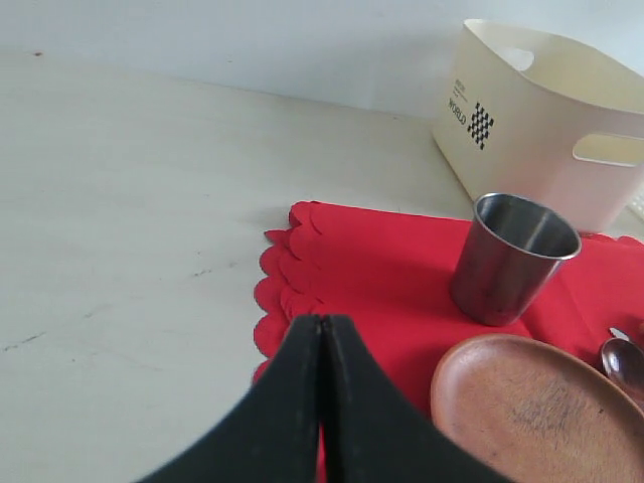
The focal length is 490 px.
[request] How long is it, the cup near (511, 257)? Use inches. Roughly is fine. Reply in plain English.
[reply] Roughly 4 inches.
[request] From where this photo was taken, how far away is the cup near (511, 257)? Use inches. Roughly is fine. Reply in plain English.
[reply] Approximately 13 inches.
